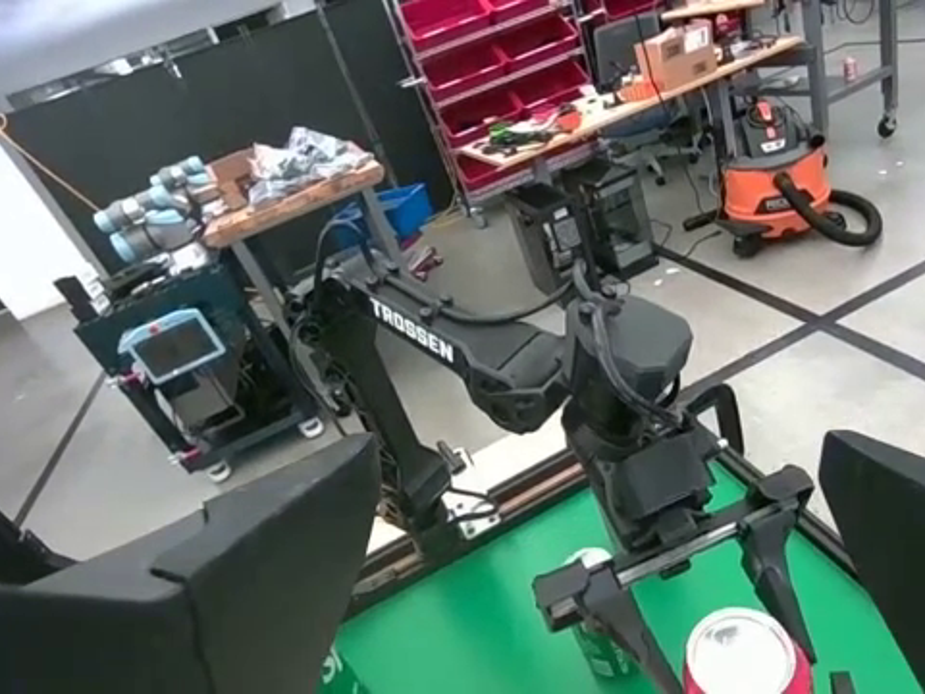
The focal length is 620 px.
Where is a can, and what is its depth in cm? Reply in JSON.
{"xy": [742, 654], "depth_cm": 32.5}
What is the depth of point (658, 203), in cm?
389.0
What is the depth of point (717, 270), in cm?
294.9
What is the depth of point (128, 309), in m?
2.398
